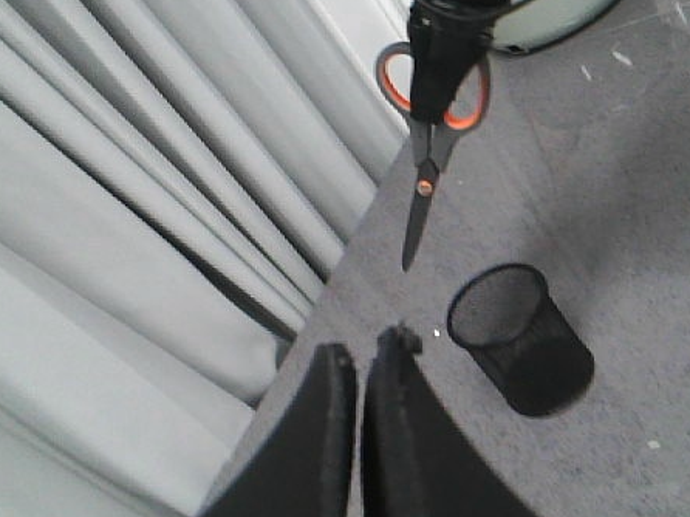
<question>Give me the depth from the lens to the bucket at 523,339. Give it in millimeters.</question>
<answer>575mm</answer>
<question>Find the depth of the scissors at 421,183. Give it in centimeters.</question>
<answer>55.2cm</answer>
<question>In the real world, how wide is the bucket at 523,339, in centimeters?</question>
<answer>7.6cm</answer>
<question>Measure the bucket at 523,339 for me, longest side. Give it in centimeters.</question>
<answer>12.5cm</answer>
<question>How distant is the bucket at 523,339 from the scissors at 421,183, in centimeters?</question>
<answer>14.3cm</answer>
